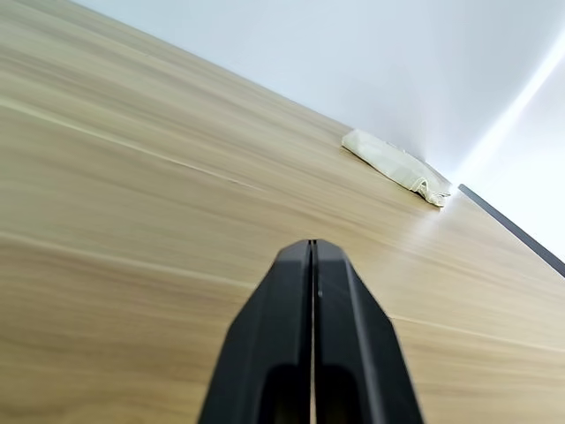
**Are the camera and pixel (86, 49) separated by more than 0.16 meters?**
yes

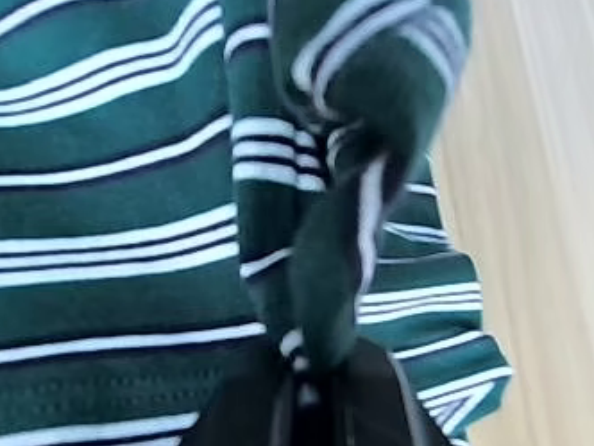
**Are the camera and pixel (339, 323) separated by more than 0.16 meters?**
no

